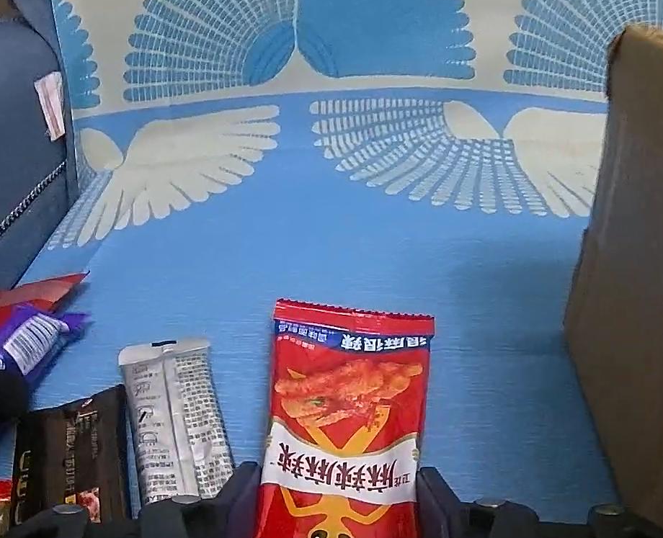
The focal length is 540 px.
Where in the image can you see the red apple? no red apple visible
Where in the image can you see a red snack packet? x=346, y=445
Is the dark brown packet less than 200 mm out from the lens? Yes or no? yes
